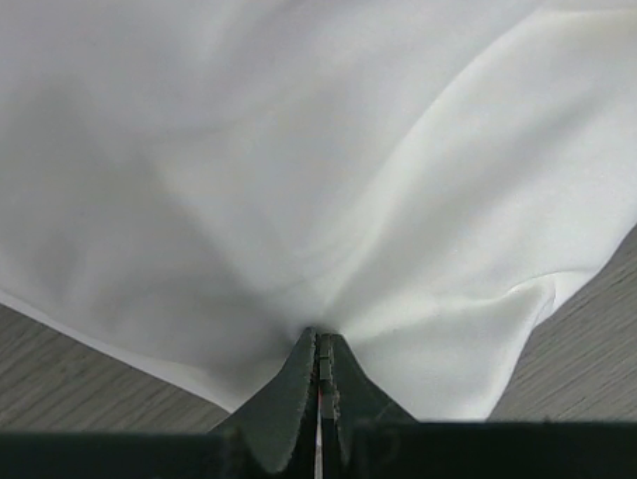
### How far does pixel x=104, y=0 lie from the point of view of this shot? Roughly is fine.
About 118mm.

### Is pixel x=13, y=415 nearer to the camera than pixel x=51, y=158, or the other way round?
That would be pixel x=51, y=158.

### From the camera, how far is pixel x=164, y=4? Roughly is fine.
Looks like 119mm.

